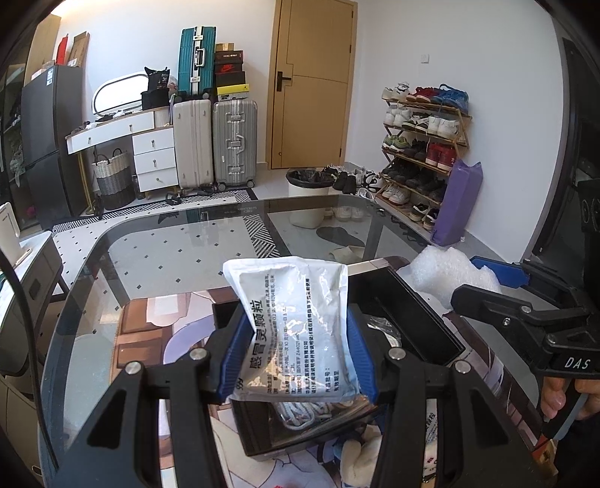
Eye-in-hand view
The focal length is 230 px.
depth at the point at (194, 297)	26.7 cm
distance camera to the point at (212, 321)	24.0 cm
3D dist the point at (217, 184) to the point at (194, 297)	170.4 cm
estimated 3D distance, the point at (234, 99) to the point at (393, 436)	196.7 cm
